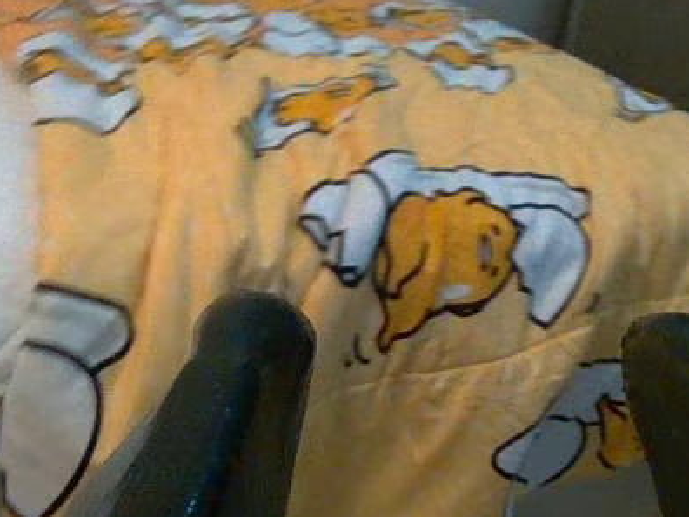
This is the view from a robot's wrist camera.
Question: Work out how far pixel (234, 145) is from the camera's viewpoint. (Unit: cm)
Answer: roughly 59.4 centimetres

Question: How far apart are pixel (234, 145) and pixel (449, 214) in real space, point to point (cm)?
Answer: roughly 18.7 centimetres

Question: Please tell me the depth of pixel (244, 390) as seen from the camera. (Unit: cm)
Answer: roughly 7.4 centimetres

